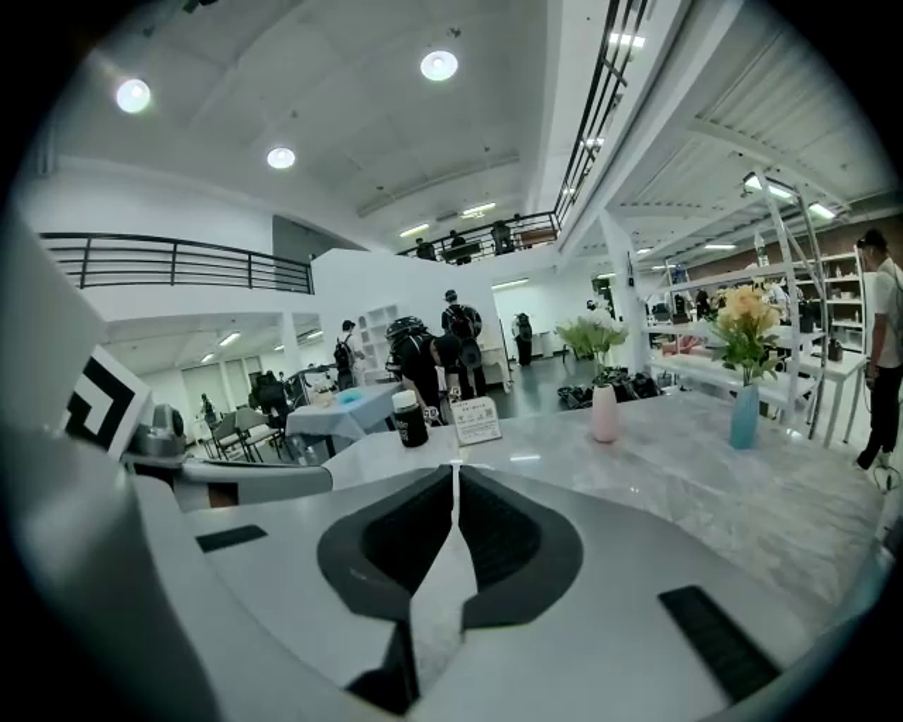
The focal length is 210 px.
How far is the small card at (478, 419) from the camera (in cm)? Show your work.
Real span ~ 11.7 cm
Endpoints: (454, 425), (497, 416)
Span in pixels = sqrt((497 - 454)**2 + (425 - 416)**2) = 44 px
Depth = focal length * real span / span in pixels = 210 * 11.7 / 44 = 55.8 cm
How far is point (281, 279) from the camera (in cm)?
351.9
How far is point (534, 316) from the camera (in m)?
4.988
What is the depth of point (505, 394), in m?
3.291
